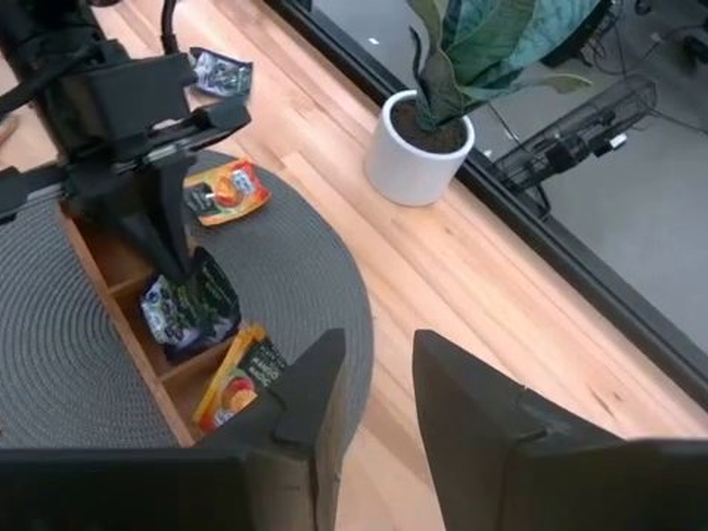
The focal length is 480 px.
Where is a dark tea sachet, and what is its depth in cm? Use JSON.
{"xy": [189, 301], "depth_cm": 34.3}
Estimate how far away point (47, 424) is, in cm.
33.1
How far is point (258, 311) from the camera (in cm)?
40.7
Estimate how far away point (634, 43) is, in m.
2.526
